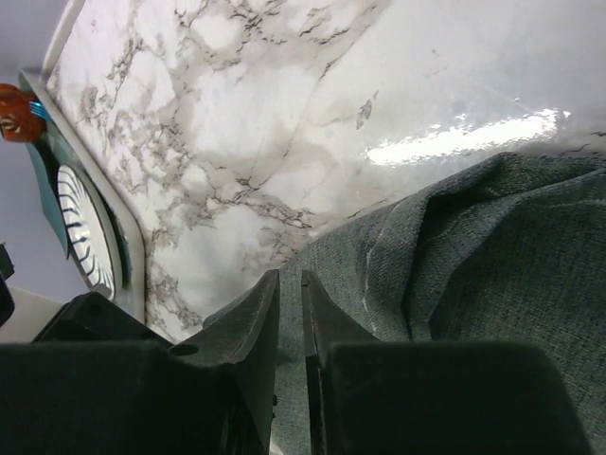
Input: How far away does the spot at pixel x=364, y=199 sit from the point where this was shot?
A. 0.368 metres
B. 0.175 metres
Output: B.
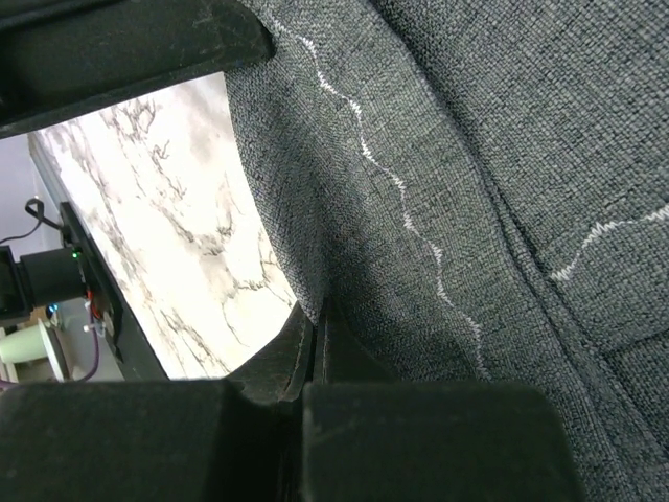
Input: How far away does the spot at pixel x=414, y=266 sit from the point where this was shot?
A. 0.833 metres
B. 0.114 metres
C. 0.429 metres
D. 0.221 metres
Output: B.
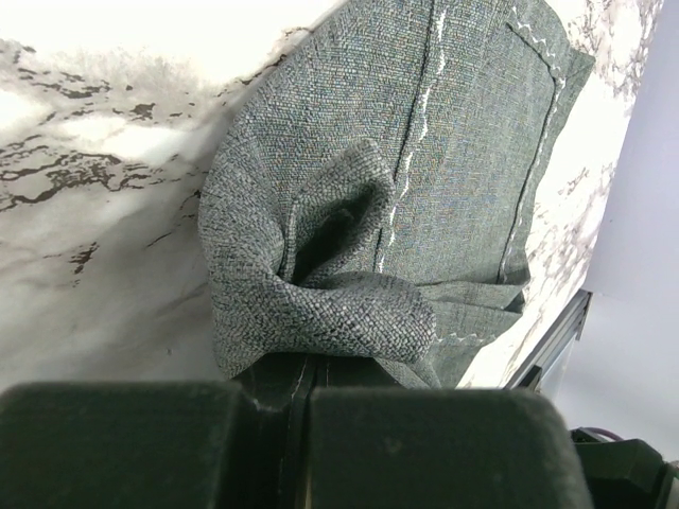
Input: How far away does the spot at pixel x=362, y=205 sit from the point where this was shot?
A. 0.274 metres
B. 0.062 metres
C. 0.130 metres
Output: C.
